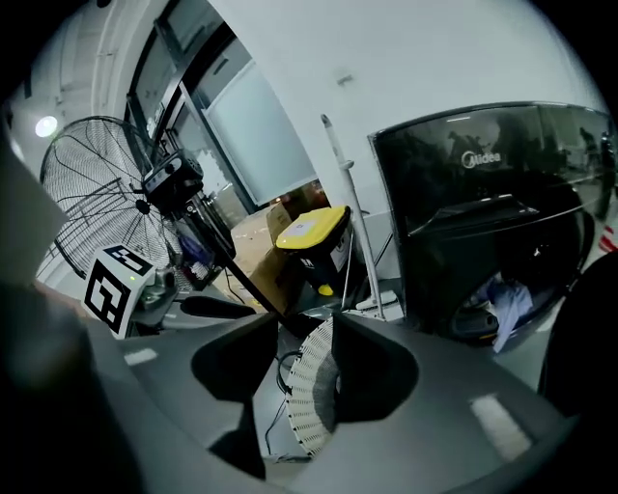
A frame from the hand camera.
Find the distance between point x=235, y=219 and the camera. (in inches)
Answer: About 72.8 in
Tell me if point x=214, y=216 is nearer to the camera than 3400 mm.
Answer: Yes
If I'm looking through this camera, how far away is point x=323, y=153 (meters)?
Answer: About 0.760 m
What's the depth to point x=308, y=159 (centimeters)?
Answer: About 112.7 cm
